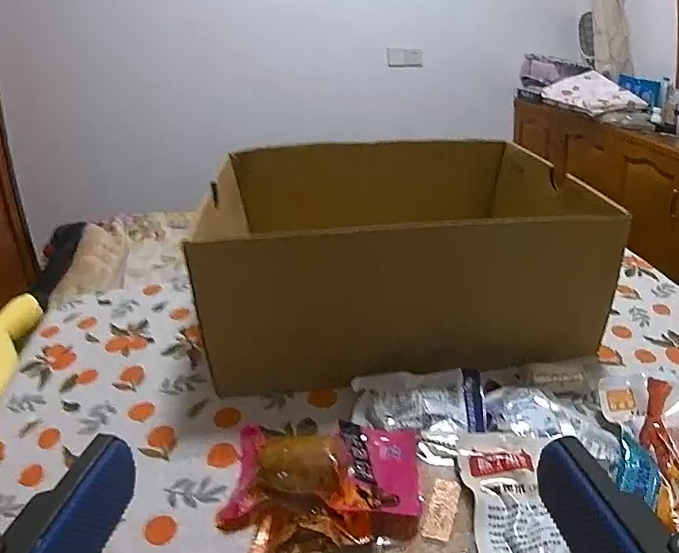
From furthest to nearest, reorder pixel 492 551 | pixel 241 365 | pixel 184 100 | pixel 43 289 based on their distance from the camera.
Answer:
pixel 184 100 → pixel 43 289 → pixel 241 365 → pixel 492 551

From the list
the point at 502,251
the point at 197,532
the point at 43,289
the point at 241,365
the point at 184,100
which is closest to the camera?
the point at 197,532

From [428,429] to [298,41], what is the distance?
6.577 feet

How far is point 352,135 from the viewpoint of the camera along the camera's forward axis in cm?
217.8

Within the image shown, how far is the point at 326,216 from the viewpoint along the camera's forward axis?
0.515 meters

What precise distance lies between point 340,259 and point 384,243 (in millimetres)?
28

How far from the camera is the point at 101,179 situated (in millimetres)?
2006

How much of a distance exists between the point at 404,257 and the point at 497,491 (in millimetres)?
145

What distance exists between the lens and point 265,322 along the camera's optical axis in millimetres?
305

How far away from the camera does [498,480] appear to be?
228 mm

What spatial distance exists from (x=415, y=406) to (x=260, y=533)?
12.0 centimetres

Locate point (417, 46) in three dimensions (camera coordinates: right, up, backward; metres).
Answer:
(0.353, 1.053, -2.037)

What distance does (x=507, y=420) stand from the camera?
0.274 m

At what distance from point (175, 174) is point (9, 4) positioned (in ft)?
3.837

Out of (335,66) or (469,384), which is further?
(335,66)

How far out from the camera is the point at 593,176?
1750 mm

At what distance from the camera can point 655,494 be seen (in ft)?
0.672

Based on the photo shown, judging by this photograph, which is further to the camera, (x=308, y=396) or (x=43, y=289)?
(x=43, y=289)

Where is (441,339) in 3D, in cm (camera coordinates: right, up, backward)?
(7.0, -4.3, -32.6)

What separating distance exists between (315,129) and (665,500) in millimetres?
2095

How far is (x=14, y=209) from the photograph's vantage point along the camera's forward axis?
3.528ft

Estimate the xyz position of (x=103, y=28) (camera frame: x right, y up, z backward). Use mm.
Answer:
(-999, 1065, -1709)

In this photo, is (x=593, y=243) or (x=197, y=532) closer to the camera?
(x=197, y=532)
